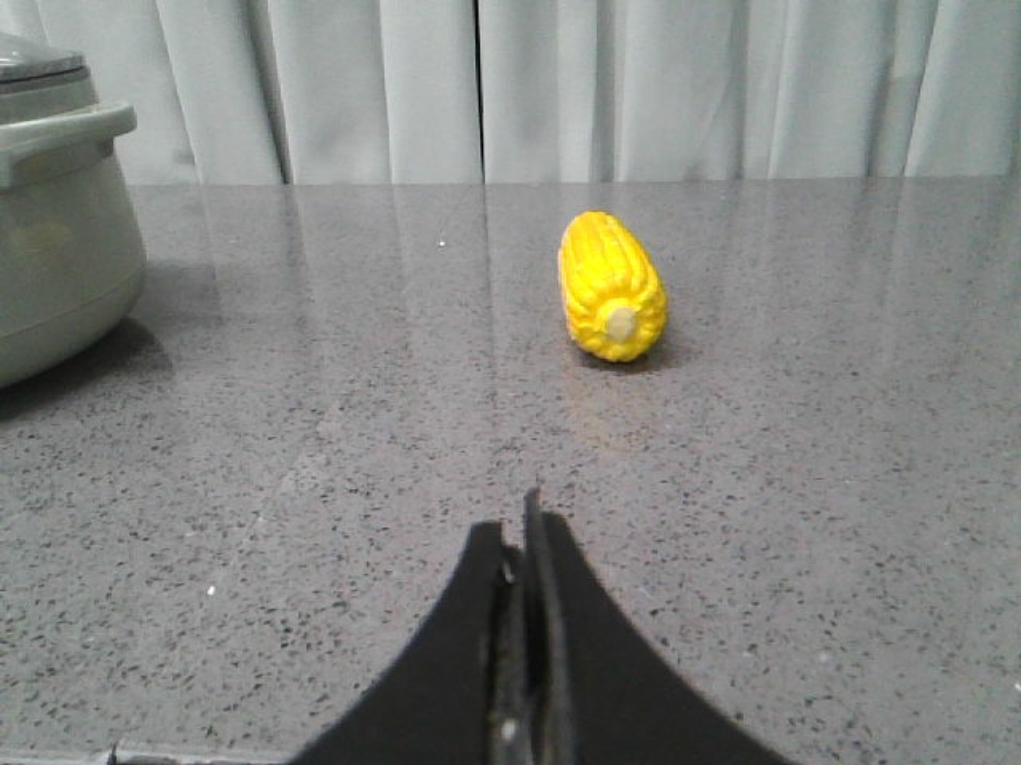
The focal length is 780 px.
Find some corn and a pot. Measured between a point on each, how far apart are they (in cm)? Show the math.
Corn: at (611, 290), depth ≈ 35.8 cm
Pot: at (72, 254), depth ≈ 36.2 cm
Gap across the image ≈ 24.7 cm
Depth gap = 36.2 − 35.8 = 0.4 cm
Distance = √(gap across the image² + depth gap²) = √(24.7² + 0.4²) = 24.7 cm
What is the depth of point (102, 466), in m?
0.312
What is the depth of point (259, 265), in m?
0.543
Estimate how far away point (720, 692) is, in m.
0.203
